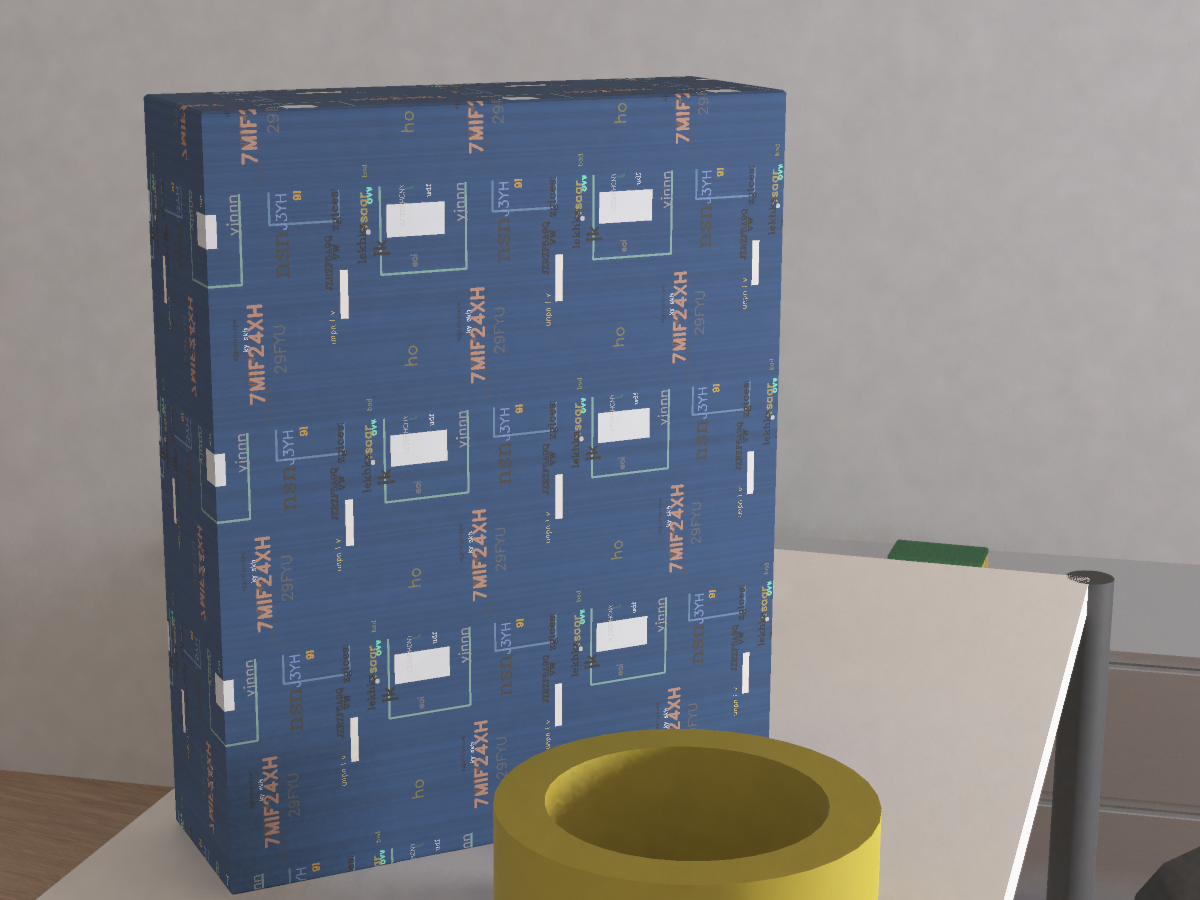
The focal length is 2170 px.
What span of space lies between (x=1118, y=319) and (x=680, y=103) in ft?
8.462

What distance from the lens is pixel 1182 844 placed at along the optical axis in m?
2.112

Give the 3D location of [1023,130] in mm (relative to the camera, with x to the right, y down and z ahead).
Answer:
(600, -453, 3080)

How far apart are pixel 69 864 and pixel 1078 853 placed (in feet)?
8.707

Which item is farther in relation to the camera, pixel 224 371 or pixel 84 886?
pixel 84 886

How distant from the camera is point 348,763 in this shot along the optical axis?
63.7 centimetres

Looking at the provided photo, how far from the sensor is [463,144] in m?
0.610

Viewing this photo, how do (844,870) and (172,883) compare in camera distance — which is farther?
(172,883)

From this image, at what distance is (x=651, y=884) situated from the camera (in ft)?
1.742

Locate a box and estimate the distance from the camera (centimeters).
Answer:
(455, 444), 62.9 centimeters

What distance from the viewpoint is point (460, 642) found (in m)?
0.645

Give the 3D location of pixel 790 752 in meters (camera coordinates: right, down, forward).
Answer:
(0.054, 0.085, 0.613)

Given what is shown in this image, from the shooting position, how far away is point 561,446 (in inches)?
25.40

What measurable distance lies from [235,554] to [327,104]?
0.418 ft

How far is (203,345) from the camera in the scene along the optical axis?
59.6 cm

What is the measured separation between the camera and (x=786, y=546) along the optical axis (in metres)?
2.426

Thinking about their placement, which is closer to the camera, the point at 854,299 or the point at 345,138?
the point at 345,138

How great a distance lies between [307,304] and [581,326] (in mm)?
85
